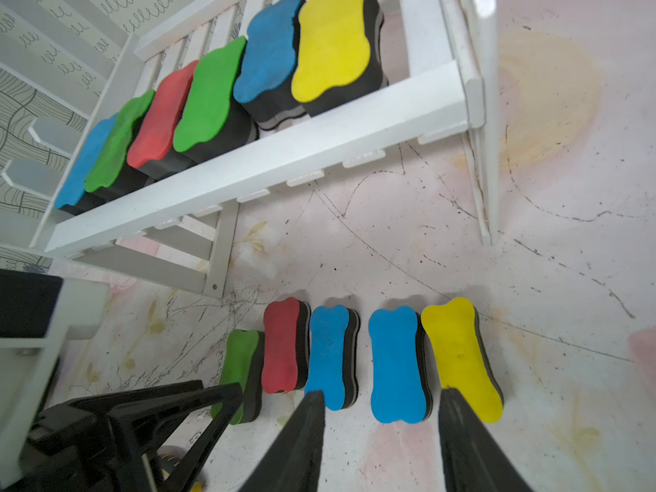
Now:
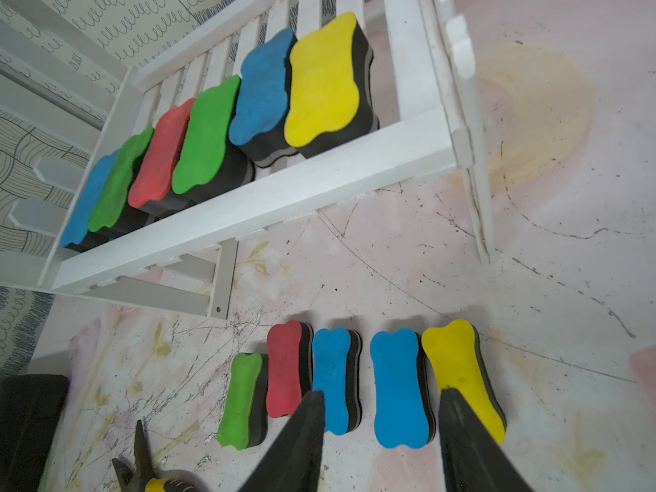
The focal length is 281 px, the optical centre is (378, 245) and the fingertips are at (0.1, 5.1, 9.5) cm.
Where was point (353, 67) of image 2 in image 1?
[364, 23]
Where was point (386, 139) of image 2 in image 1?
[397, 94]
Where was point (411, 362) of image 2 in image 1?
[410, 339]
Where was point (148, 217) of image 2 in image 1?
[146, 179]
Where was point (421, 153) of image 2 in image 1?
[433, 106]
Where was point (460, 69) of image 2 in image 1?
[479, 7]
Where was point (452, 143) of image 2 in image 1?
[465, 96]
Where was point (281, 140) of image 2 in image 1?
[287, 98]
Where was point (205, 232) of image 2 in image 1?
[206, 190]
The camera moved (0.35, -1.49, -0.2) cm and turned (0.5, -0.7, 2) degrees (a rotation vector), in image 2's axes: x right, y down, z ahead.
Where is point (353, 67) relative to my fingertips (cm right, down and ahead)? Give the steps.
In image 1: (364, 23)
Lens distortion: small
With the camera's turn undone = (364, 23) rotated by (-0.5, 0.7, -2) degrees = (360, 28)
Shift in y = 28 - 67 = -39 px
Pixels from centre = 28 - 245 = -217 px
Depth = (focal length × move down - pixels from centre × move ahead) / shift = (281 × (-1.49) - (-217) × (-0.2)) / (-39) = (-418.69 - 43.4) / (-39) = -462.09 / (-39) = 11.8 cm
Right of the camera ≈ -1.1 cm
Down from the camera ≈ -7.0 cm
Offset = (right, down, depth) - fingertips = (-1.1, -7.0, 11.8) - (0.1, 5.1, 9.5) = (-1.2, -12.1, 2.3) cm
Between the fingers? no
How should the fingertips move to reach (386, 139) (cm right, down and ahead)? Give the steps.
In image 1: (397, 94)
Lens distortion: small
With the camera's turn undone = (397, 94) rotated by (-0.5, 0.7, -2) degrees = (395, 96)
Shift in y = 96 - 139 = -43 px
Pixels from centre = 96 - 245 = -149 px
Depth = (focal length × move down - pixels from centre × move ahead) / shift = (281 × (-1.49) - (-149) × (-0.2)) / (-43) = (-418.69 - 29.8) / (-43) = -448.49 / (-43) = 10.4 cm
Right of the camera ≈ 0.3 cm
Down from the camera ≈ -3.6 cm
Offset = (right, down, depth) - fingertips = (0.3, -3.6, 10.4) - (0.1, 5.1, 9.5) = (0.2, -8.7, 0.9) cm
Between the fingers? no
